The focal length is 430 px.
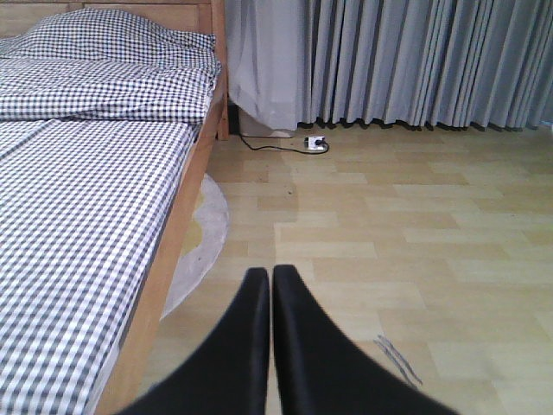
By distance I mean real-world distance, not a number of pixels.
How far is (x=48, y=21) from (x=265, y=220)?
139.4 cm

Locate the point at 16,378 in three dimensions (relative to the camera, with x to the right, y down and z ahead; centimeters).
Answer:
(-34.0, 25.7, 58.5)

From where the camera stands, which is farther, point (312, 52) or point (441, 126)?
point (441, 126)

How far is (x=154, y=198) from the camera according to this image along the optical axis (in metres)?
1.02

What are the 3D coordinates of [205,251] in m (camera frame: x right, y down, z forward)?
(-0.228, 0.230, 1.585)

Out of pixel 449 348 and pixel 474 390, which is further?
pixel 449 348

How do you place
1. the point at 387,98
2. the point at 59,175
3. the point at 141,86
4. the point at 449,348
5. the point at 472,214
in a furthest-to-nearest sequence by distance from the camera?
the point at 387,98
the point at 472,214
the point at 141,86
the point at 449,348
the point at 59,175

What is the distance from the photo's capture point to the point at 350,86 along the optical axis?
2578mm

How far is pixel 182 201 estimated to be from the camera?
1260 millimetres

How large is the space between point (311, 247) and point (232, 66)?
1.22 meters

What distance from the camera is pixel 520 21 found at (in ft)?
7.76

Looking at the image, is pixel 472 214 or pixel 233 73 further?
pixel 233 73

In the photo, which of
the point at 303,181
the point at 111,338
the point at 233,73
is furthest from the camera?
the point at 233,73

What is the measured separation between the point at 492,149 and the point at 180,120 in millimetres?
1871

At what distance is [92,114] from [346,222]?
1.05m

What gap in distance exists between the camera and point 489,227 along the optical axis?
1.77 m

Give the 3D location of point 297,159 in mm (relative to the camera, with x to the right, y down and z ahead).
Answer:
(167, -160, 2312)

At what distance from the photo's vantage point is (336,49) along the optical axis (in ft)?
8.06

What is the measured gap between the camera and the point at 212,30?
7.271ft

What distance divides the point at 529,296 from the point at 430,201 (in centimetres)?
60.8

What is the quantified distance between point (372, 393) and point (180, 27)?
2353 millimetres

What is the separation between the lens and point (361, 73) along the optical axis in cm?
254.6

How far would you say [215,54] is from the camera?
2243 millimetres
